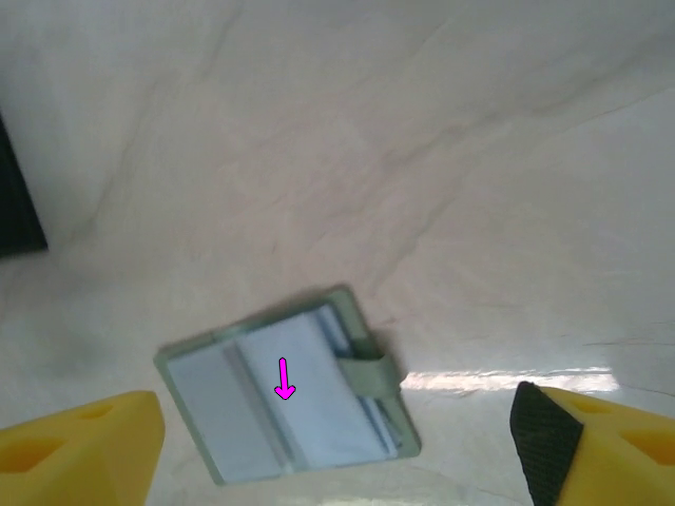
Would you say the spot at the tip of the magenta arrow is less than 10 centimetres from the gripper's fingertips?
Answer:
No.
